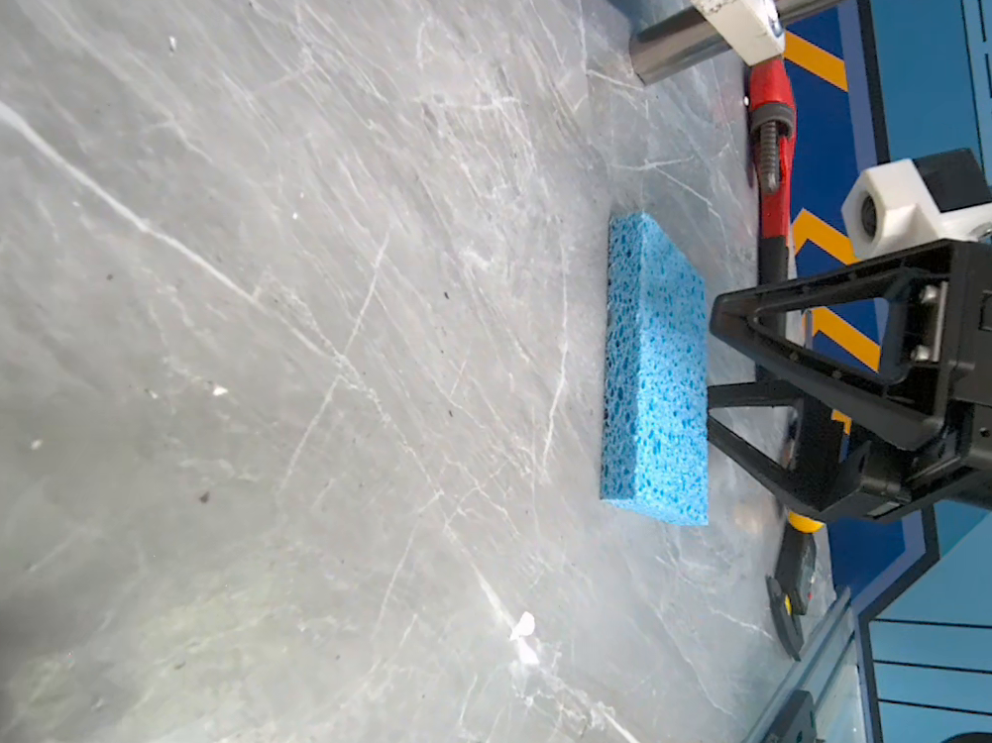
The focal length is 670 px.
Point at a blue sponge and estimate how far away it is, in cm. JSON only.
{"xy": [657, 290], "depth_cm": 29.6}
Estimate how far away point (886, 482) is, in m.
0.273
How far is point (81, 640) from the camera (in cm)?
11.7
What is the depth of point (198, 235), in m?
0.141
